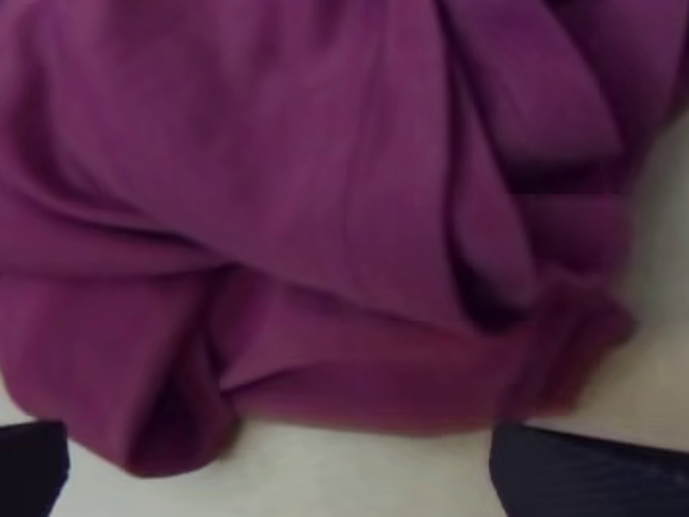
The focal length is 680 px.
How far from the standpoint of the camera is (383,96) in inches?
5.25

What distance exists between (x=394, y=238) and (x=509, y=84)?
3.8 centimetres

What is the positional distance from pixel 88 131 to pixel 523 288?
106mm

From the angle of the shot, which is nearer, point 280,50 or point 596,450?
point 596,450

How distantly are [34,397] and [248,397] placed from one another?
2.20 inches

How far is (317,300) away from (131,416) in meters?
0.053

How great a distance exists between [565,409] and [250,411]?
0.074 m

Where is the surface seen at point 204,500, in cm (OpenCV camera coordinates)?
(-3.5, 6.2, 16.4)

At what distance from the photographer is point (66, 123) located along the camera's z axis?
0.524 feet

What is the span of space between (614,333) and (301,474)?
0.260ft

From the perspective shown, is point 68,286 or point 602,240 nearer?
point 602,240

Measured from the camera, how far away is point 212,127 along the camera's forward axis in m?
0.146

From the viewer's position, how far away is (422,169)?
124 mm

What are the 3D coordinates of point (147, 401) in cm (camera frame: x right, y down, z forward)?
(-4.5, 3.3, 15.1)

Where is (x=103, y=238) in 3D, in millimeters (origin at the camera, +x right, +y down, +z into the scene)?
(-58, -5, 158)

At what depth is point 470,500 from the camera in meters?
0.139

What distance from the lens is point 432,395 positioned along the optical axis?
0.439 ft

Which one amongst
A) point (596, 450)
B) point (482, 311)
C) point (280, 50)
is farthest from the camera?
point (280, 50)

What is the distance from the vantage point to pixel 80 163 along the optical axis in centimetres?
15.8

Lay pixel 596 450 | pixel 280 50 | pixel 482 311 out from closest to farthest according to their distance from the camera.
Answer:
pixel 596 450 → pixel 482 311 → pixel 280 50

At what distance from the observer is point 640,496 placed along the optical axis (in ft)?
0.220

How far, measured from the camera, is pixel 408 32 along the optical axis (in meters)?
0.134
